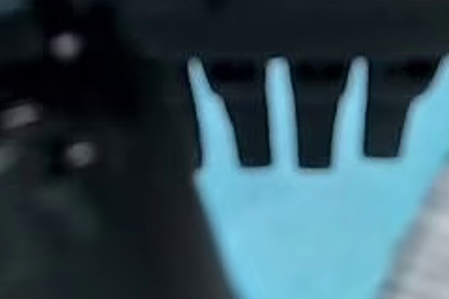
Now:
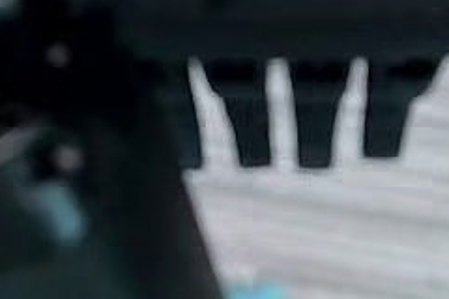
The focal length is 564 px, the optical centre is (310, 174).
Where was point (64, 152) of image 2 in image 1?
on the gripper
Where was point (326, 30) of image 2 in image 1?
on the gripper
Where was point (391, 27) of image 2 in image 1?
on the gripper
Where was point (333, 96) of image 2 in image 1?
on the gripper
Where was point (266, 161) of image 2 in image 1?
on the gripper
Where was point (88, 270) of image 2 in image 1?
on the gripper
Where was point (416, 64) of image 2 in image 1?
on the gripper
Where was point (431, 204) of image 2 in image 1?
out of view
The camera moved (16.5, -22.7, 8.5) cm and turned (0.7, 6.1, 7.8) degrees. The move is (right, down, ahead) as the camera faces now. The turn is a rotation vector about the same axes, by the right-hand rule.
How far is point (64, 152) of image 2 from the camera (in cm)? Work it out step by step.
In image 1: it moves with the camera, so can't triangulate
Estimated depth ≈ 5.8 cm
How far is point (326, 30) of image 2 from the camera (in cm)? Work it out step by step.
In image 1: it moves with the camera, so can't triangulate
Estimated depth ≈ 6.3 cm
